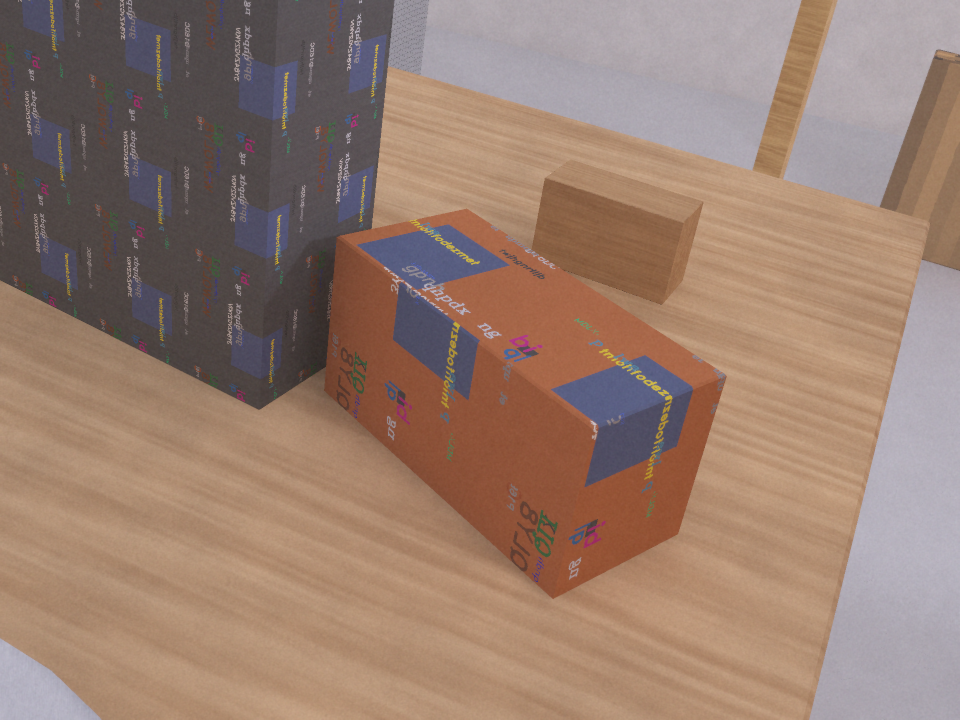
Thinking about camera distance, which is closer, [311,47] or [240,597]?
[240,597]

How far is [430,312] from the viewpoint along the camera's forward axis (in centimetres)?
37.2

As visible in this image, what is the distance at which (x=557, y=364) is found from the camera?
351 millimetres

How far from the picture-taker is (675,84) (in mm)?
3193

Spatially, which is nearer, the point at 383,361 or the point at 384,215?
the point at 383,361

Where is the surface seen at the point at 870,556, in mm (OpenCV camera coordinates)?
(524, 264, 1497)

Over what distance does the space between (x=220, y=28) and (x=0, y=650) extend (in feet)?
0.653

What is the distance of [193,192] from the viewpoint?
15.55 inches

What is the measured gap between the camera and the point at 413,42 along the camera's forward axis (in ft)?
7.613

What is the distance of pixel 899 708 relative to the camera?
4.169ft

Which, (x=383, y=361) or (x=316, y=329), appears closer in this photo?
(x=383, y=361)

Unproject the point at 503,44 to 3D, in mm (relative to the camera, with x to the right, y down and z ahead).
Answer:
(69, -929, 3288)

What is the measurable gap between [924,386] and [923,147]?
61.4 cm

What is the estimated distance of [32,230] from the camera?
45.1 centimetres

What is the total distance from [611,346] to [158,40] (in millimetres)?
183

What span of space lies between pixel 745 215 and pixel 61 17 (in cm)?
40.3

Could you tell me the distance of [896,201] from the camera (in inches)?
92.08
